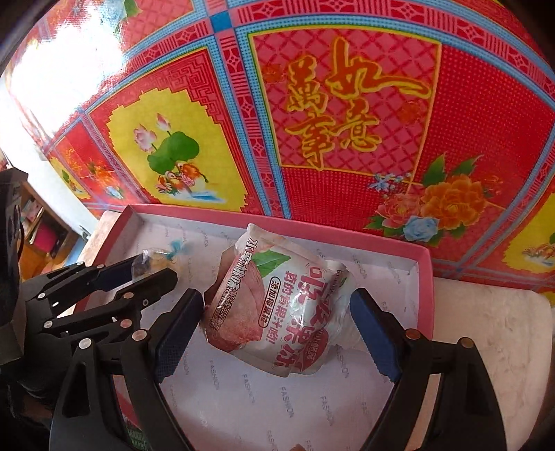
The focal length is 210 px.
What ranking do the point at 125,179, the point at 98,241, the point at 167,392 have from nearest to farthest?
the point at 167,392 → the point at 125,179 → the point at 98,241

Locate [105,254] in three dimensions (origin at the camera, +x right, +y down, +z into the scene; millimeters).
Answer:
(-185, 24, 172)

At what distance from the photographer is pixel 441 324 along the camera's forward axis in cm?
11.2

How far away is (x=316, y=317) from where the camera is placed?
0.098 m

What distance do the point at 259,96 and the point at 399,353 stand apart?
11.3 cm

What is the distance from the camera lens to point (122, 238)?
19.2 cm

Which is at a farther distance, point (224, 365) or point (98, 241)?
point (98, 241)

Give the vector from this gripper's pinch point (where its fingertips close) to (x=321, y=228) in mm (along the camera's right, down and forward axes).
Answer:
(27, -39, 6)

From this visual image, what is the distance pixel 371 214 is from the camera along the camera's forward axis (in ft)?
0.369

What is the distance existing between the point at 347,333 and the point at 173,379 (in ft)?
0.434

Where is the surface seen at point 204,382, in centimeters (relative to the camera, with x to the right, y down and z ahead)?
(-5.2, 10.7, 11.8)

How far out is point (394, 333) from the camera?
0.069 metres

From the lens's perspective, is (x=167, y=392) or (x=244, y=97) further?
(x=167, y=392)

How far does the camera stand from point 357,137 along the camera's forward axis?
7.7 centimetres

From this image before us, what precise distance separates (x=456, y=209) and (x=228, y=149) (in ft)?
0.417

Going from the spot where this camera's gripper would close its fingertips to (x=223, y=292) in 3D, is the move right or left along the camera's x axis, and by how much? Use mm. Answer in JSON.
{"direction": "left", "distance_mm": 30}

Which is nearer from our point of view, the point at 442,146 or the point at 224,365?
the point at 442,146

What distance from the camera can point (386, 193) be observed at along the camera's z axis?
0.314 ft

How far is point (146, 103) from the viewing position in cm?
8.6

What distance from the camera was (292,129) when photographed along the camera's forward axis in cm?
8.4

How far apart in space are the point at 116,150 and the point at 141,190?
54mm

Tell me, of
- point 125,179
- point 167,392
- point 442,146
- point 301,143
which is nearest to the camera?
point 442,146

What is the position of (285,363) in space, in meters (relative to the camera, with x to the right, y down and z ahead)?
(0.004, 0.068, 0.096)

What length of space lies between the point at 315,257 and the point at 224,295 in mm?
52

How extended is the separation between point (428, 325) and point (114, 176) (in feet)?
0.922

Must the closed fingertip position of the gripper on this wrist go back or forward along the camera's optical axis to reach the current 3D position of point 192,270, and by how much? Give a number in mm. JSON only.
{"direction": "forward", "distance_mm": 41}

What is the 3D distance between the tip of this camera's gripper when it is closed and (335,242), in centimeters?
4.9
